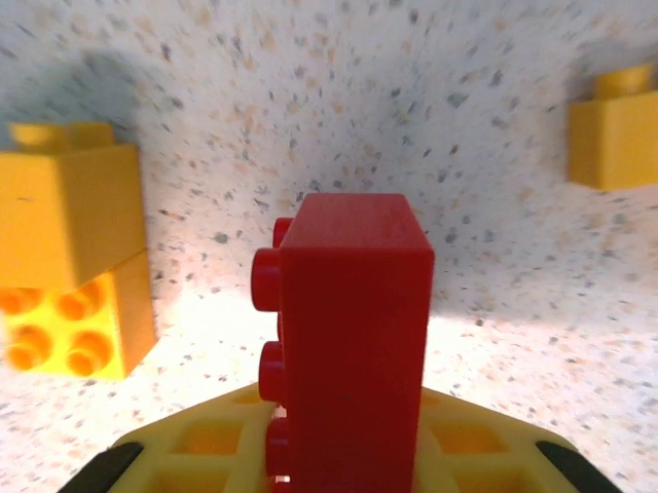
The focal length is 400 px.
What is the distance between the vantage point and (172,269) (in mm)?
116

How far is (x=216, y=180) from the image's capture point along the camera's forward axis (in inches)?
4.22

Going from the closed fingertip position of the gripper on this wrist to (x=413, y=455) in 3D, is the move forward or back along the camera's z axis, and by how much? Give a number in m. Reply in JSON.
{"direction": "back", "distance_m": 0.036}

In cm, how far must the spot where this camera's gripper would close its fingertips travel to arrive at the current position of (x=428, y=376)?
4.0

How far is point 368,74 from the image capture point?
0.096 m

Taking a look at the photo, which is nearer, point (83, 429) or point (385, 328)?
point (385, 328)

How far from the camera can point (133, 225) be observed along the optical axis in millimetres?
106

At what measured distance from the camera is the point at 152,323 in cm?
12.1

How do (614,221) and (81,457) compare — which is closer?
(614,221)

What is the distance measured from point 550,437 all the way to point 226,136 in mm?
94

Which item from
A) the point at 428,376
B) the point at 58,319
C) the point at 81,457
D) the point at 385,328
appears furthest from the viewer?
the point at 81,457

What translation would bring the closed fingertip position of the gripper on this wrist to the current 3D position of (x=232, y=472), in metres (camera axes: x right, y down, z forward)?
(-0.015, -0.004, -0.037)

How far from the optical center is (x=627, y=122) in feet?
0.269

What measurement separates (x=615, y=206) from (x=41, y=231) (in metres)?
0.134

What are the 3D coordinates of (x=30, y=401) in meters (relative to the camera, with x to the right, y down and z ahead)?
(-0.103, 0.051, 0.136)

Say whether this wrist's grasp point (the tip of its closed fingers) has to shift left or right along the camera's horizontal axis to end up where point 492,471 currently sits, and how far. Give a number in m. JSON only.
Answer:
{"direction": "right", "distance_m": 0.022}

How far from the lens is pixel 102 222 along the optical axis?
9.3 cm

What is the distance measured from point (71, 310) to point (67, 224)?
0.027 meters

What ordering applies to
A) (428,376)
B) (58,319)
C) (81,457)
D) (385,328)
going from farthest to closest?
(81,457) > (428,376) > (58,319) > (385,328)

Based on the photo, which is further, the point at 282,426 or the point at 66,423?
the point at 66,423

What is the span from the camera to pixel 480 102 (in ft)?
0.316

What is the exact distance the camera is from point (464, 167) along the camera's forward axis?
10.2cm

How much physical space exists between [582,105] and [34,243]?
4.80 inches

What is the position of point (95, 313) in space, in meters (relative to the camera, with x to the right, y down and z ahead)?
(-0.058, 0.016, 0.098)

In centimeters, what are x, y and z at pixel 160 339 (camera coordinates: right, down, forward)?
(-5.3, 2.8, 12.4)

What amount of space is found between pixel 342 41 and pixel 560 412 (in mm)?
124

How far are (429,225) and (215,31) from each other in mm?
72
